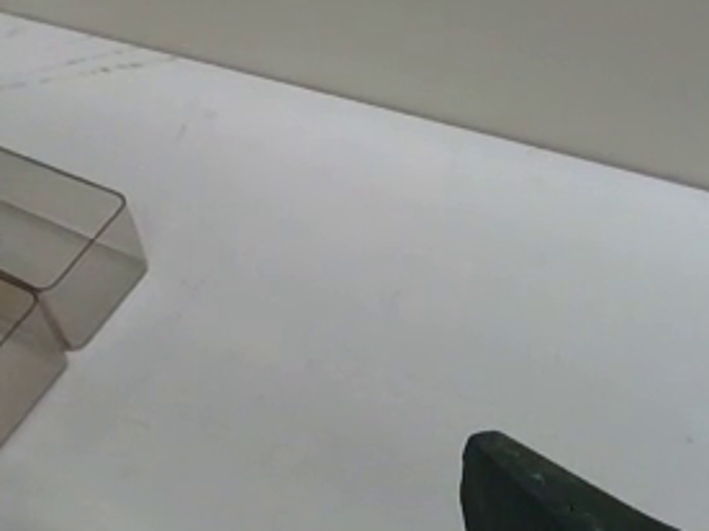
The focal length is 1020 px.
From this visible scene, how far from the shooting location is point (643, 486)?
1.648ft

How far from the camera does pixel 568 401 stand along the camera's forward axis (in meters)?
0.536

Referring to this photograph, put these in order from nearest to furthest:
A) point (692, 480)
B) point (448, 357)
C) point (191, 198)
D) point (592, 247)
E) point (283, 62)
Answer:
1. point (692, 480)
2. point (448, 357)
3. point (592, 247)
4. point (191, 198)
5. point (283, 62)

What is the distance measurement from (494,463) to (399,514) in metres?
0.377

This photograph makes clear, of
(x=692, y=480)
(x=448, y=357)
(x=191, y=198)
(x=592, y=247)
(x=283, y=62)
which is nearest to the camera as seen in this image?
(x=692, y=480)

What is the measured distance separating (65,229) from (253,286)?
136mm

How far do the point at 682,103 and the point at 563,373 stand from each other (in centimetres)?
16.3

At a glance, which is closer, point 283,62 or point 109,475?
point 109,475

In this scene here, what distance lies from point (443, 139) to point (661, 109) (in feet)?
0.434

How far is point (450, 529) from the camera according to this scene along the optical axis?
49.5cm

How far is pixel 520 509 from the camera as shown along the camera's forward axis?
0.124 meters

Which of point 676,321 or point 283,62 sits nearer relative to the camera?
point 676,321

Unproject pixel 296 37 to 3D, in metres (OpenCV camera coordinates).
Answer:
(-0.040, -0.149, 0.677)

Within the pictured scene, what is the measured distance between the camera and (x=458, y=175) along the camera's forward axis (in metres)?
0.641

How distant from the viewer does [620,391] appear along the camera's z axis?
537 mm

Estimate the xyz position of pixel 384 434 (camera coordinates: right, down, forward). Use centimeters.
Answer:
(1.4, 8.8, 53.0)

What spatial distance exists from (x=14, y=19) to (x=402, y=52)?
0.337 metres

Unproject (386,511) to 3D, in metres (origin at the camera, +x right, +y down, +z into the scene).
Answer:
(0.015, 0.122, 0.502)

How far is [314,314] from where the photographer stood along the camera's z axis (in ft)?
1.911

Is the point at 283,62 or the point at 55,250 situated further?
the point at 283,62

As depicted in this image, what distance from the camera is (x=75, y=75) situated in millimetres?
738

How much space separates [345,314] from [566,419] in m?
0.133

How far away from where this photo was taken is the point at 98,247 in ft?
1.839
